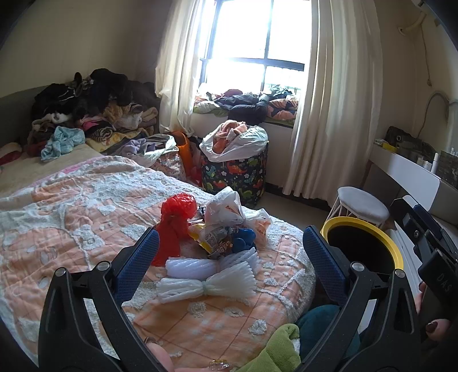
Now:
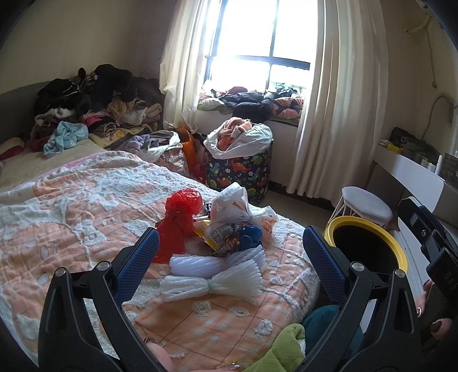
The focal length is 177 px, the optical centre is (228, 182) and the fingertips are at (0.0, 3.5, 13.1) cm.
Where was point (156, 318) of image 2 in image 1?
[153, 319]
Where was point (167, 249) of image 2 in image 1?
[163, 252]
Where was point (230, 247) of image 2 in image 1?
[223, 249]
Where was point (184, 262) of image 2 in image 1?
[179, 264]
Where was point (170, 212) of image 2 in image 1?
[166, 216]
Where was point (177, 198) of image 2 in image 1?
[172, 203]
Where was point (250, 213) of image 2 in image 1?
[244, 216]
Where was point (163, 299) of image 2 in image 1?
[160, 301]
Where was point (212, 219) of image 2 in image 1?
[206, 223]
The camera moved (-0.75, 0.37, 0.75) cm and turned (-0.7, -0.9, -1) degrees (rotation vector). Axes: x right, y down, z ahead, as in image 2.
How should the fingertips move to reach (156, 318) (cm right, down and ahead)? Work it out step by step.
In image 1: (153, 319)
Lens distortion: too large to triangulate
Estimated depth ≈ 16.0 cm
Right of the camera ≈ -9.3 cm
Down from the camera ≈ 17.4 cm
From the fingertips = (right, down, depth) - fingertips = (-9.3, 17.4, 16.0) - (0.0, 3.5, 13.1) = (-9.3, 13.9, 2.9) cm
Between the fingers? no
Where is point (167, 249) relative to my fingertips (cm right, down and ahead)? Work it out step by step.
In image 1: (163, 252)
Lens distortion: too large to triangulate
Estimated depth ≈ 25.9 cm
Right of the camera ≈ -9.9 cm
Down from the camera ≈ 10.9 cm
From the fingertips = (right, down, depth) - fingertips = (-9.9, 10.9, 25.9) - (0.0, 3.5, 13.1) = (-9.9, 7.4, 12.8) cm
Between the fingers? no
